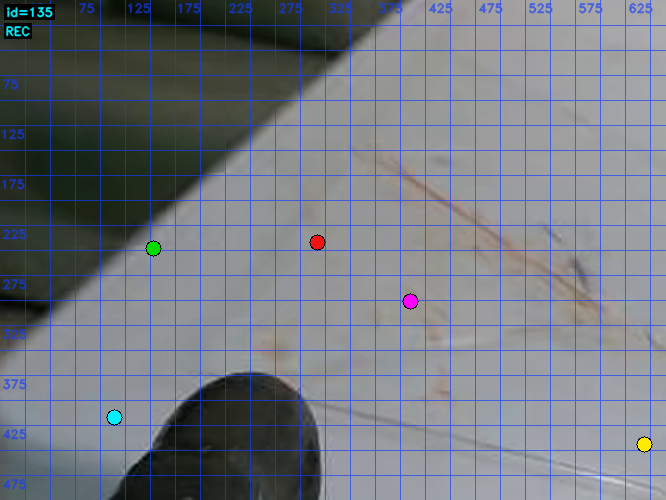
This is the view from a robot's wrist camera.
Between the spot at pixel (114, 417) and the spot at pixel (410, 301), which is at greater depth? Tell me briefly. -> That's the spot at pixel (410, 301).
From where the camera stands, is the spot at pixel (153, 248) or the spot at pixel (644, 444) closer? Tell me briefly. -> That's the spot at pixel (644, 444).
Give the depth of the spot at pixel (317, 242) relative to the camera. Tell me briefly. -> Depth: 27.5 cm.
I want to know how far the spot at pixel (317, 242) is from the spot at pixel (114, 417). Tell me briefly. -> Roughly 9.6 cm.
